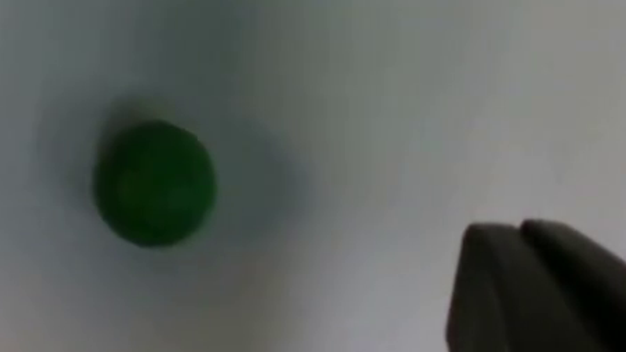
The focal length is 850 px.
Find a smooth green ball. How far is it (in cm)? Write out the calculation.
Position in the image: (156, 176)
Edges: (108, 223), (202, 144)
Span in the image = sqrt((202 - 108)^2 + (223 - 144)^2) = 123 px
Actual span: about 4.4 cm
Depth = focal length * actual span / span in the image = 850 * 4.4 / 123 = 30.4 cm
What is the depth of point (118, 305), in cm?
31.6
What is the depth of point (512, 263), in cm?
10.4
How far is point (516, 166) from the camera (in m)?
0.312
